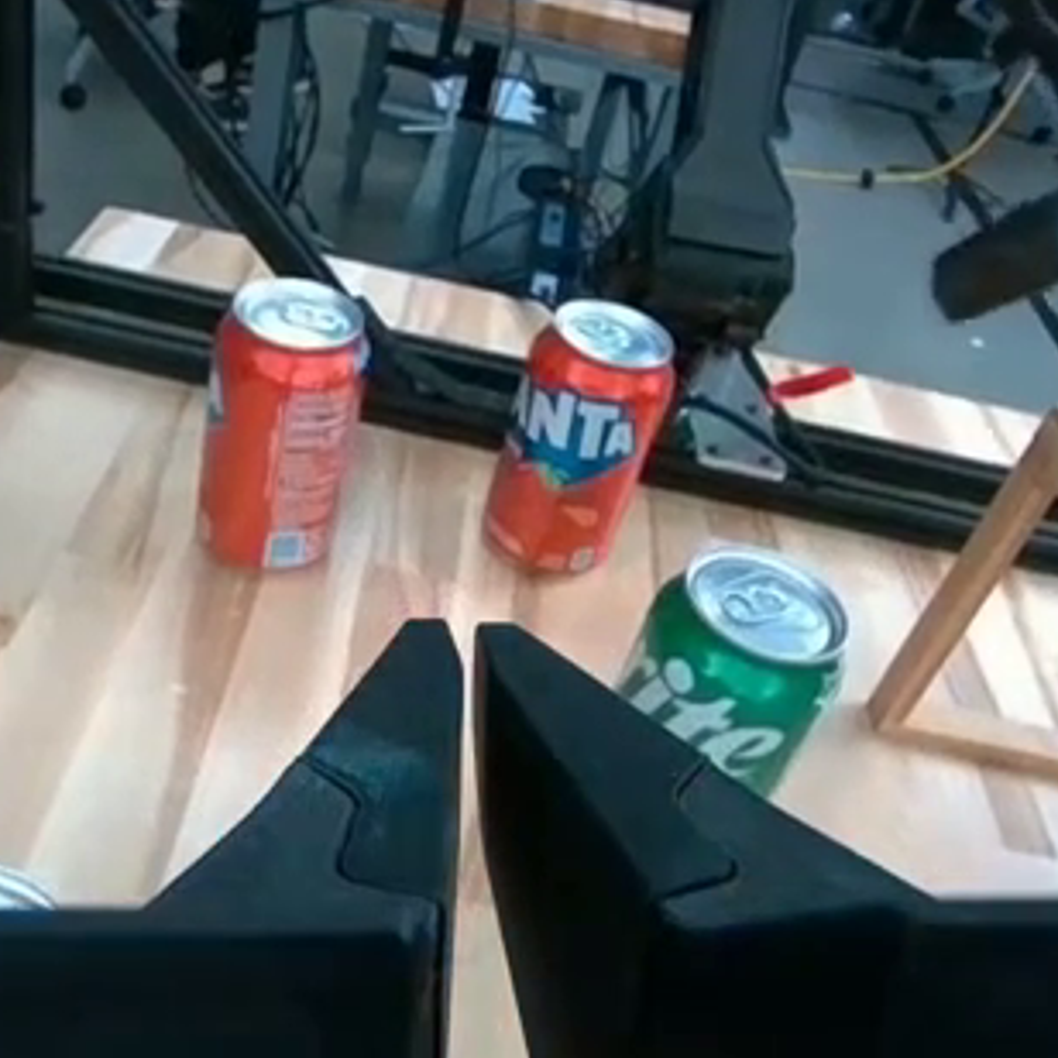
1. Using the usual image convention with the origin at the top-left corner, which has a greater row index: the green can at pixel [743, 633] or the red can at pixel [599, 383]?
the green can
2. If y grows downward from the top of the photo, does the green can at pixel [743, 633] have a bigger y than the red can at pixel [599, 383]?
yes
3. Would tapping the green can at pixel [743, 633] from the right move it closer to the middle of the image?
yes
